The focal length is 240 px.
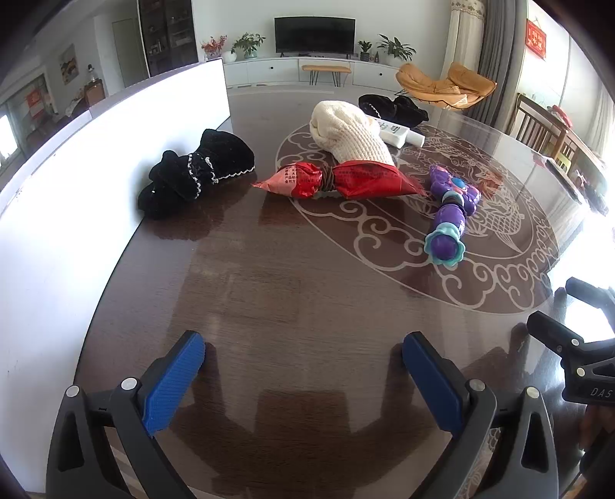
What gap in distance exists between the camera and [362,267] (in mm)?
141

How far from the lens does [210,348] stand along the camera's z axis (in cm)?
11.3

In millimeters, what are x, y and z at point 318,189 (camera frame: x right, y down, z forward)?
(13, -56, 166)

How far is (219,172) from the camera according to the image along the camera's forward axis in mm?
177

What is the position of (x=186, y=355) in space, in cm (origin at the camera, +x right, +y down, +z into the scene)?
(-5.0, 3.9, 9.1)

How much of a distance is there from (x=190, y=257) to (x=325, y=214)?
99 millimetres

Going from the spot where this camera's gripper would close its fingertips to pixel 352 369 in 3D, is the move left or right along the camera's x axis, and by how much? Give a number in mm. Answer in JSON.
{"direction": "right", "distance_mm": 26}

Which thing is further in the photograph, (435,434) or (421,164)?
(421,164)

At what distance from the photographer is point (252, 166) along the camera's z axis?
198 millimetres

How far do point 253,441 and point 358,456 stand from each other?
0.162 ft

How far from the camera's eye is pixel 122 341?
11.1 cm

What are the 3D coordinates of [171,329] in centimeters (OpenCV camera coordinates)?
(-7.4, 3.6, 11.8)

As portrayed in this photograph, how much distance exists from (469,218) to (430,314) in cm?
11.4

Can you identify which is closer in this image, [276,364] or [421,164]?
[276,364]

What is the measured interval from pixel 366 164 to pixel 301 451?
17.8 centimetres

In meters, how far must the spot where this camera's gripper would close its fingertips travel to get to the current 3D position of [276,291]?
0.025

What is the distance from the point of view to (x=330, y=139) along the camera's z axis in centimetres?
19.7

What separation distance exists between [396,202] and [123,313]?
21.8 cm

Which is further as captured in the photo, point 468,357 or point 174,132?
point 174,132

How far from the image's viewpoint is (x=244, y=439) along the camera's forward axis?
0.286 ft

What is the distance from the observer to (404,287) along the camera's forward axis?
5.23 inches

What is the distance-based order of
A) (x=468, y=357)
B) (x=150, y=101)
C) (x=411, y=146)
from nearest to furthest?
1. (x=468, y=357)
2. (x=150, y=101)
3. (x=411, y=146)

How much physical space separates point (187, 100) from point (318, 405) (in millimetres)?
294

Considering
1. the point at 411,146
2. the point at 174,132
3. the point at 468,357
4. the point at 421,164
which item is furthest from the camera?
the point at 411,146

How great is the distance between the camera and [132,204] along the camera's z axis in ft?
0.504

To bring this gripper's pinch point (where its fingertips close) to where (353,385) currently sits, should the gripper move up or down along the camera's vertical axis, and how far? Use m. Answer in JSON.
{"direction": "down", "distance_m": 0.023}

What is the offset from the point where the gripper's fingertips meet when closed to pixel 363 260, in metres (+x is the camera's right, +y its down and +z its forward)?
(0.039, -0.038, 0.013)
